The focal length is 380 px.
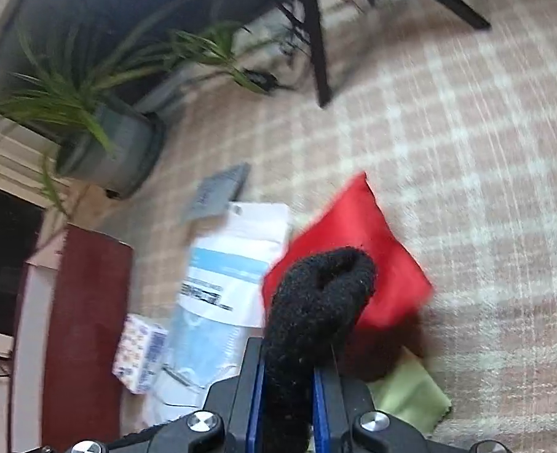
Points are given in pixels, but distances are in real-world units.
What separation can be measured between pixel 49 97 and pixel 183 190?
0.788 ft

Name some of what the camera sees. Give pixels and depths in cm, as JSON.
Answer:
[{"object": "green cloth", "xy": [412, 395], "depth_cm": 19.2}]

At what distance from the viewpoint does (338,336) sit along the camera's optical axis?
0.101 meters

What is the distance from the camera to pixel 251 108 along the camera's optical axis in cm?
42.4

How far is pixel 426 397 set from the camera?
0.191 meters

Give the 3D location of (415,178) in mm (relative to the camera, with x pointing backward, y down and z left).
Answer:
(-261, -36, -99)

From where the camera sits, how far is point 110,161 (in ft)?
1.575

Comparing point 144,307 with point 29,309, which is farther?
point 29,309

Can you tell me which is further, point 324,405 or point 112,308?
point 112,308

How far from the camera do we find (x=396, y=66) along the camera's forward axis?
1.021 ft

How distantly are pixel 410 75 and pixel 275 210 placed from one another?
6.60 inches

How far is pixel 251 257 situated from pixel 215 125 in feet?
0.716

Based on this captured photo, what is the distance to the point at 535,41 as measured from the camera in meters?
0.229

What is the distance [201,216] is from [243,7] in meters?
0.276

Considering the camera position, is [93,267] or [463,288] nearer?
[463,288]

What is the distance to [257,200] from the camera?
0.358 m

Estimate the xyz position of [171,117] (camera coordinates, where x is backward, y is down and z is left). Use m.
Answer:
(-0.549, -0.167, 0.163)

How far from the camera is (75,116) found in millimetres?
453
